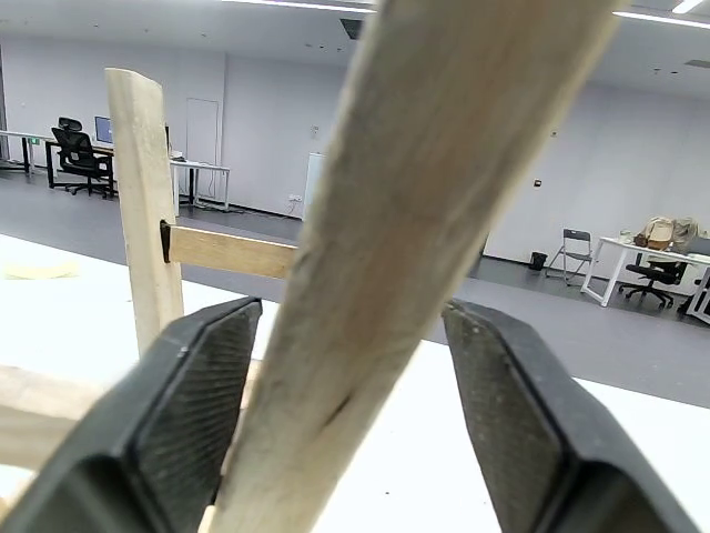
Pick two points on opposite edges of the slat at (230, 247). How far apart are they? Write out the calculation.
Real size ≈ 2.3 cm
Endpoints: (227, 269), (233, 235)
Apparent size = sqrt((233 - 227)^2 + (269 - 235)^2) = 35 px
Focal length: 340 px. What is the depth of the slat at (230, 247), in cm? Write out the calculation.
Distance from the camera = focal length * real size / apparent size = 340 * 2.3 / 35 = 22.3 cm
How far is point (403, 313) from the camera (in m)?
0.07
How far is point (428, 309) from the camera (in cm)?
7.0
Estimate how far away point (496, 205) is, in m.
0.06
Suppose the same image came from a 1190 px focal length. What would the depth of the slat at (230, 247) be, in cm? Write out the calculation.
Distance from the camera = focal length * real size / apparent size = 1190 * 2.3 / 35 = 78.2 cm
